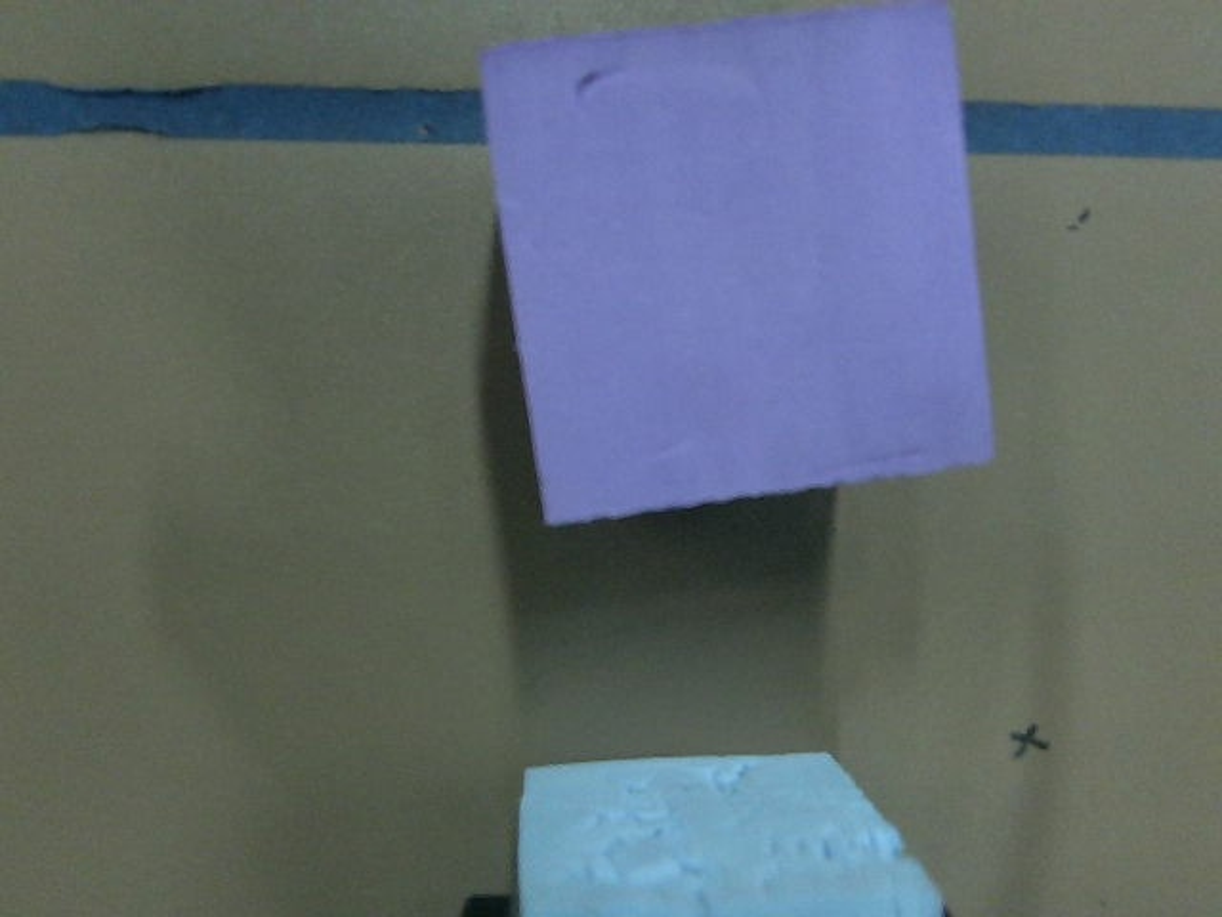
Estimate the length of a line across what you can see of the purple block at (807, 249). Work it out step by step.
True size ≈ 6.0 cm
Endpoints: (508, 288), (972, 228)
Apparent size = √((972 − 508)² + (288 − 228)²) = 468 px
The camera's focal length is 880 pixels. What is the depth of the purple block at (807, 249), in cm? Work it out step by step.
Distance = focal length × true size / apparent size = 880 × 6.0 / 468 = 11.3 cm
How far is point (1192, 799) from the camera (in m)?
0.188
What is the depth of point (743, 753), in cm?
17.9
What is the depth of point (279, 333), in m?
0.165
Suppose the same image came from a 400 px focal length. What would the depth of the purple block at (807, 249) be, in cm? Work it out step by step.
Distance = focal length × true size / apparent size = 400 × 6.0 / 468 = 5.1 cm
